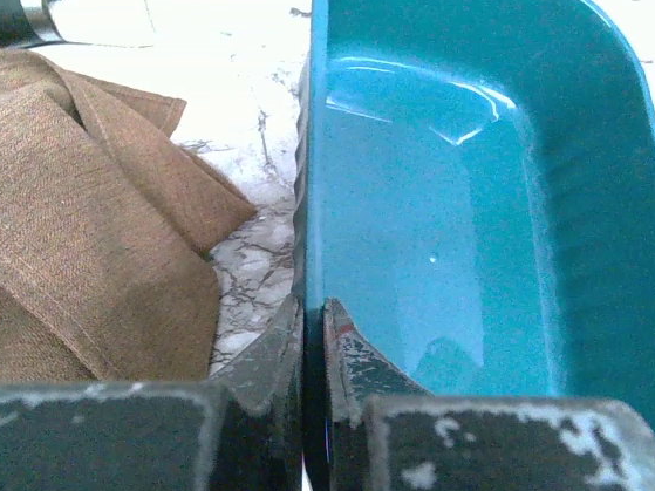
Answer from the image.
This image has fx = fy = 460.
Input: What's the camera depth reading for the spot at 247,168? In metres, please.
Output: 0.315 meters.
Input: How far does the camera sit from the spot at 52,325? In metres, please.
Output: 0.156 meters.
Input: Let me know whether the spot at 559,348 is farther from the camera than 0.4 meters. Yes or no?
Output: No.
